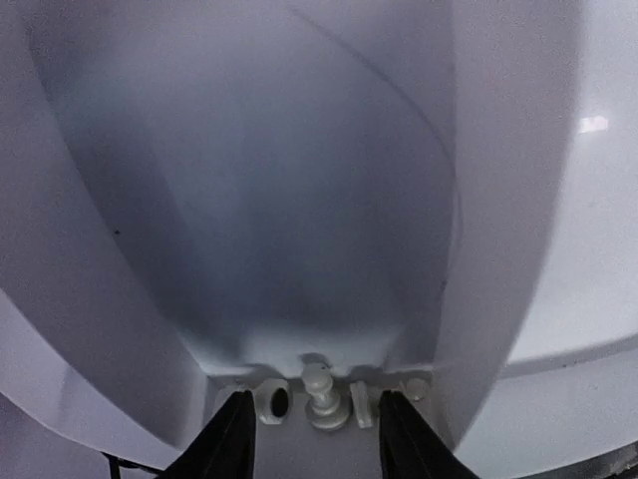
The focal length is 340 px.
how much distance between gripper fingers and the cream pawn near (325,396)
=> It measures 0.5 cm.
